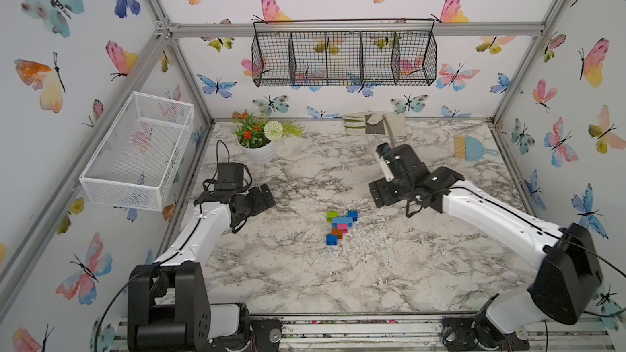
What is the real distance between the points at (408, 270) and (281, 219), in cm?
41.0
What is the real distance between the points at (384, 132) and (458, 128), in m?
0.301
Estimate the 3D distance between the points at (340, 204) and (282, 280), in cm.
28.9
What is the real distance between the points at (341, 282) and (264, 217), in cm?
31.4
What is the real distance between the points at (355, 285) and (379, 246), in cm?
13.4
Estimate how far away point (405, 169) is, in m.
0.640
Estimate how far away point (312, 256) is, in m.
0.887
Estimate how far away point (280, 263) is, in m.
0.877
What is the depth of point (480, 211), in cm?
51.8
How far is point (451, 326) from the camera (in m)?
0.760
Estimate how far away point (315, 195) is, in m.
1.016
